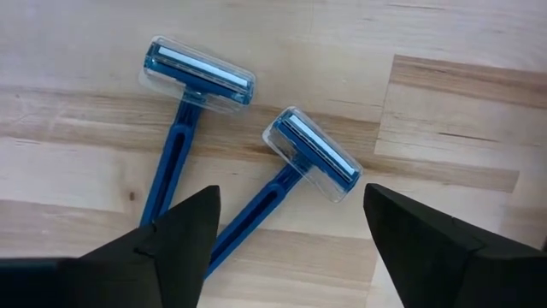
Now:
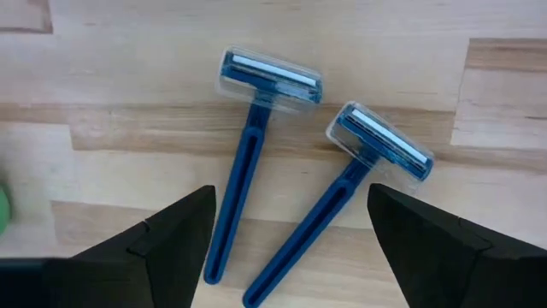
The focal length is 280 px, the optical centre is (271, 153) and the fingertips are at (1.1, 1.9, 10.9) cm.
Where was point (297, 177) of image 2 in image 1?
[226, 178]
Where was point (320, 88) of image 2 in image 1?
[251, 89]
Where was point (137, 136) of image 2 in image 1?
[51, 125]
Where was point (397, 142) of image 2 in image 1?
[329, 152]
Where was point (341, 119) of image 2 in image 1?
[278, 123]
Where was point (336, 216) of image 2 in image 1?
[265, 219]
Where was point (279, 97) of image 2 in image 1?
[209, 95]
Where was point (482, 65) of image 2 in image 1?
[404, 81]
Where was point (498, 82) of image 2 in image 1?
[418, 98]
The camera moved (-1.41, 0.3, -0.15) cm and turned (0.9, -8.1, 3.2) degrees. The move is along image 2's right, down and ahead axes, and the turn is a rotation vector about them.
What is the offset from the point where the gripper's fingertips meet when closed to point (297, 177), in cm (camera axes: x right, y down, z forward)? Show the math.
Same point in image 1: (226, 178)
Lens distortion: small
With the camera's turn undone = (226, 178) rotated by (-0.9, 8.1, -3.2) degrees = (267, 183)
Shift in x = 267 − 297 = -30 px
Pixels from centre = 267 − 271 = -4 px
Depth = (focal length × move right − pixels from centre × move ahead) ÷ shift = (280 × (-1.41) − (-4) × (-0.15)) ÷ (-30) = (-394.8 − 0.6) ÷ (-30) = -395.4 ÷ (-30) = 13.2 cm
Right of the camera = (x − centre x) × depth ÷ focal length = (297 − 271) × 13.2 ÷ 280 = 1.2 cm
Down from the camera = (y − centre y) × depth ÷ focal length = (177 − 153) × 13.2 ÷ 280 = 1.1 cm
Offset = (right, down, depth) − fingertips = (1.2, 1.1, 13.2) − (1.1, 1.9, 10.9) = (0.1, -0.8, 2.3) cm
Between the fingers? no
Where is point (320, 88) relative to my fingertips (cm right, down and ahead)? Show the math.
Same point in image 1: (251, 89)
Lens distortion: small
With the camera's turn undone = (251, 89) rotated by (-0.9, 8.1, -3.2) degrees = (287, 94)
Shift in x = 287 − 320 = -33 px
Pixels from centre = 287 − 271 = 16 px
Depth = (focal length × move right − pixels from centre × move ahead) ÷ shift = (280 × (-1.41) − 16 × (-0.15)) ÷ (-33) = (-394.8 − (-2.4)) ÷ (-33) = -392.4 ÷ (-33) = 11.9 cm
Right of the camera = (x − centre x) × depth ÷ focal length = (320 − 271) × 11.9 ÷ 280 = 2.1 cm
Down from the camera = (y − centre y) × depth ÷ focal length = (88 − 153) × 11.9 ÷ 280 = -2.8 cm
Offset = (right, down, depth) − fingertips = (2.1, -2.8, 11.9) − (1.1, 1.9, 10.9) = (1.0, -4.7, 1.0) cm
Between the fingers? no
